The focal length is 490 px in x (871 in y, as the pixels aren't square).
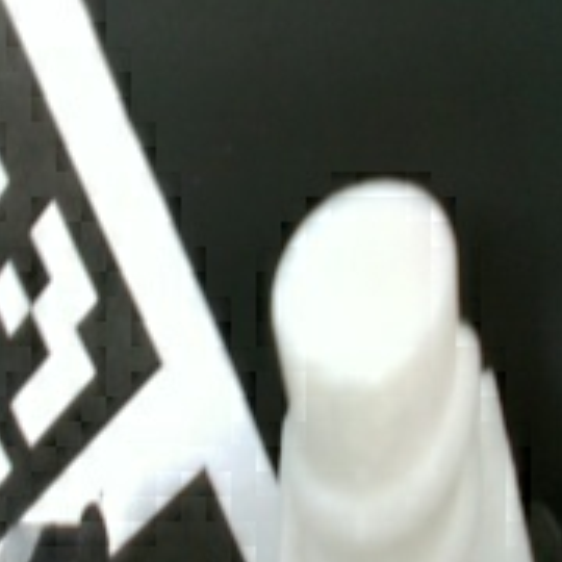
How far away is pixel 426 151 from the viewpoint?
0.075 meters

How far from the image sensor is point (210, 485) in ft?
0.307

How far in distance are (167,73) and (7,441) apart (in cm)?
5.6

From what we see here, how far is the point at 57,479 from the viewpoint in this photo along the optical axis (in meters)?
0.099

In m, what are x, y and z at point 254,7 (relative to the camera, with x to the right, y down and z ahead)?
(-0.004, -0.023, 0.075)

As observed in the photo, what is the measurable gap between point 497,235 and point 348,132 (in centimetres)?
2.5

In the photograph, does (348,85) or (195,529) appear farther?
(195,529)

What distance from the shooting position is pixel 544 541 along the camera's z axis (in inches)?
3.05

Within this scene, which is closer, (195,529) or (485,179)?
(485,179)

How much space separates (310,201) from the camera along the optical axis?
0.080 metres

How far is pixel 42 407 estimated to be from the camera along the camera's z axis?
96 mm

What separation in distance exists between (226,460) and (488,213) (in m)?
0.051

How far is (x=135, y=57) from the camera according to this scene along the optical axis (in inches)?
3.13

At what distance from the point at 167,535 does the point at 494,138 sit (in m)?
0.072

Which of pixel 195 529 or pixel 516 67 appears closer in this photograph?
pixel 516 67

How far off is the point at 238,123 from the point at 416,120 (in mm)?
28

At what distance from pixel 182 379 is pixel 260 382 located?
0.015 meters

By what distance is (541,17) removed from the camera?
0.227 ft

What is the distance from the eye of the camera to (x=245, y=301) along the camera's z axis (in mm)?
85

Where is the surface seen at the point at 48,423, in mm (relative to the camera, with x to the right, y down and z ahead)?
(-45, 16, 97)

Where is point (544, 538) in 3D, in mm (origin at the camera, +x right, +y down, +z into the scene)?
(42, 23, 78)
